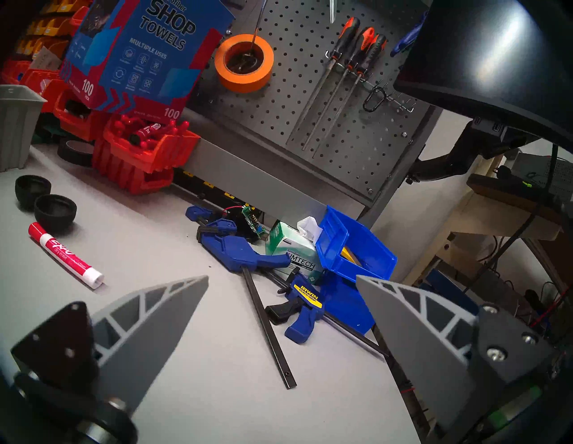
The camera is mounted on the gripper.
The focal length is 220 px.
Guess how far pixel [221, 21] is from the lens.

roughly 32.2 cm

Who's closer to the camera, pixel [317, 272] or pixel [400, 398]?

pixel [400, 398]

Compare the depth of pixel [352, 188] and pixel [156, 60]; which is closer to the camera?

pixel [156, 60]

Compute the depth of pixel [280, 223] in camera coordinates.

roughly 49.3 cm

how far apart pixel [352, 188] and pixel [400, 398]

roughly 42.3 cm

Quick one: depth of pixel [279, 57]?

roughly 43.3 cm

